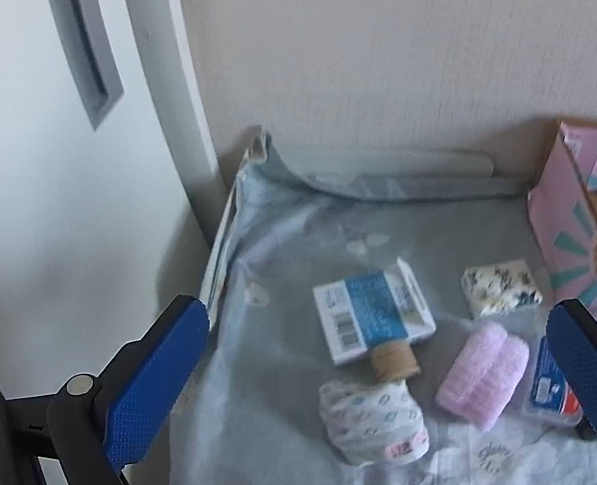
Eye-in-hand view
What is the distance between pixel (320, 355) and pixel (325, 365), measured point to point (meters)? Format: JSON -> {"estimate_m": 0.010}
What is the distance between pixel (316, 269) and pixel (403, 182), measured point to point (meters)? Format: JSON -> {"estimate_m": 0.141}
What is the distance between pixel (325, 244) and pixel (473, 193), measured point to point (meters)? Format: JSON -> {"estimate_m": 0.179}
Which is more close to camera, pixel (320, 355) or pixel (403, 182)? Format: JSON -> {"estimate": "pixel (320, 355)"}
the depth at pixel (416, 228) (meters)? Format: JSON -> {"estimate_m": 0.406}
